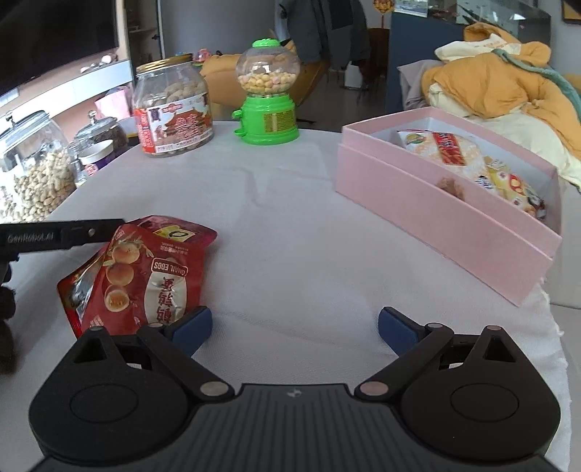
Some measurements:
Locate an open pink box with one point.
(x=454, y=218)
